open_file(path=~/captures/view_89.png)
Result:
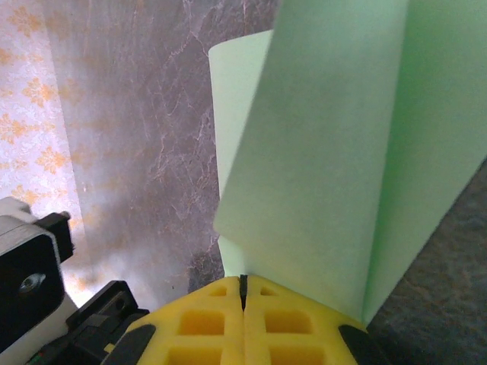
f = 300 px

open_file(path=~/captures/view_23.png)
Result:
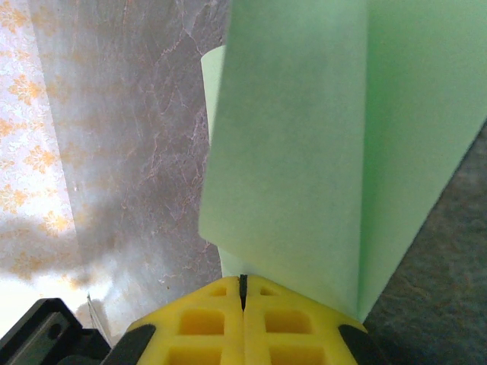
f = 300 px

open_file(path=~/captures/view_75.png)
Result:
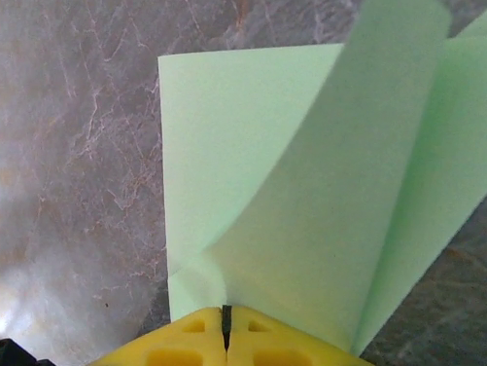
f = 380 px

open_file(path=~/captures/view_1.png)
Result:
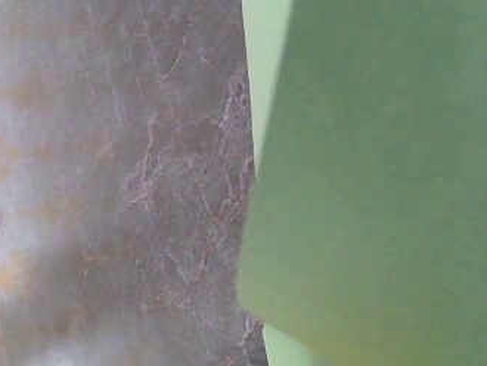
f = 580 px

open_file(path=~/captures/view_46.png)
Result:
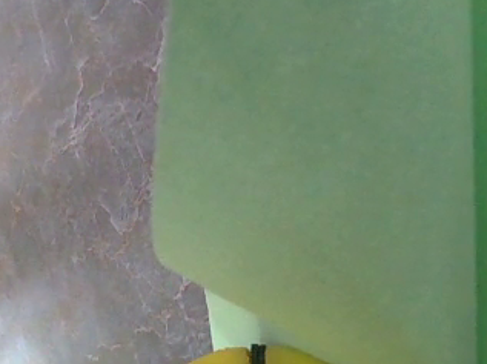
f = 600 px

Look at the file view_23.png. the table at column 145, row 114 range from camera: 152 mm.
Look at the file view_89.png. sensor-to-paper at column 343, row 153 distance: 62 mm.
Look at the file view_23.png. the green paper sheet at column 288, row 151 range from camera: 73 mm.
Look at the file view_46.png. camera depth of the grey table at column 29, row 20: 172 mm.
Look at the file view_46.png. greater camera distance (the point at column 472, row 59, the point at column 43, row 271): The point at column 43, row 271.
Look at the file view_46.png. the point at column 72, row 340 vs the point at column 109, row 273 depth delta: 43 mm.
